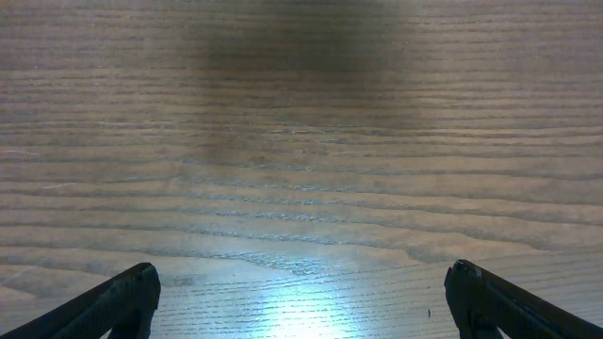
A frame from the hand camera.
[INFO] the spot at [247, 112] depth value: 0.20 m.
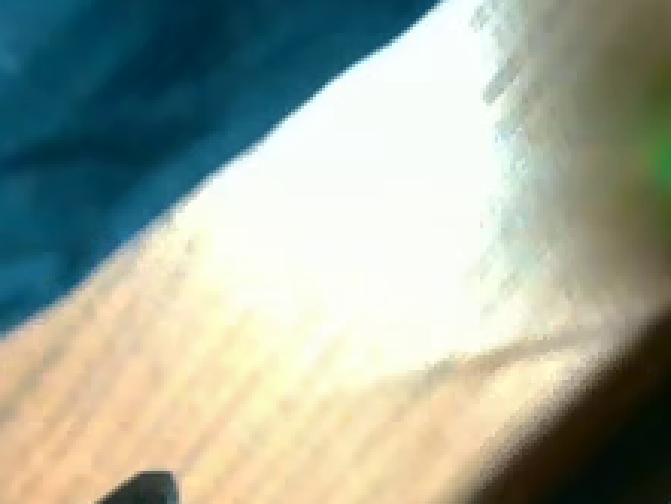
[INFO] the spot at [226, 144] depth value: 0.15 m.
